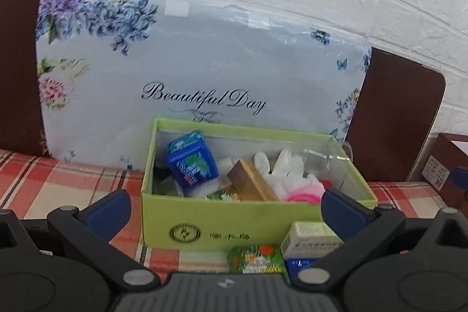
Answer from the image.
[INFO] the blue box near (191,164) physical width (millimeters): 57
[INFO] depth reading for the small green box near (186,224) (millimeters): 305
